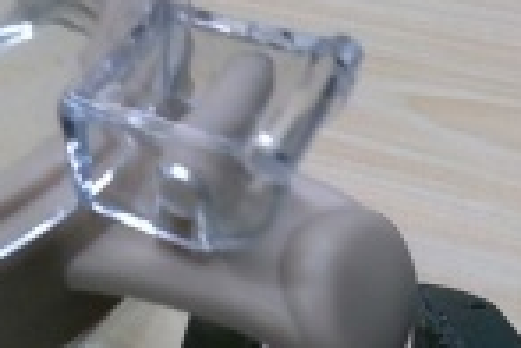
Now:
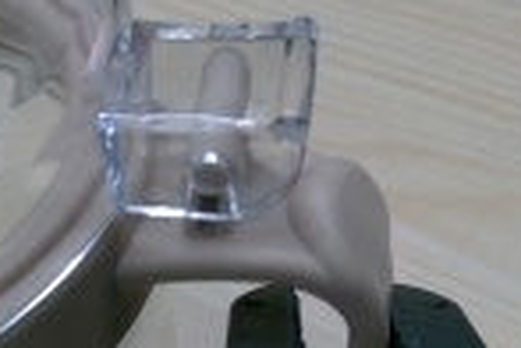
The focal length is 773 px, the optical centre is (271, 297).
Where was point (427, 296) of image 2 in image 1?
on the gripper
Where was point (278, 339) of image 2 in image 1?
on the gripper
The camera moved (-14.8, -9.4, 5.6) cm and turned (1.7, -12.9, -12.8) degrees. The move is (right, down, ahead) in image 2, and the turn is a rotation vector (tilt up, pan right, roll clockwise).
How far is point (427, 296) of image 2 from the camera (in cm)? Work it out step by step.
Same point in image 1: it moves with the camera, so can't triangulate
Depth by eye ≈ 10.2 cm
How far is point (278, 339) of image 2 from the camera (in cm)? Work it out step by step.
Same point in image 1: it moves with the camera, so can't triangulate
Depth by eye ≈ 9.0 cm
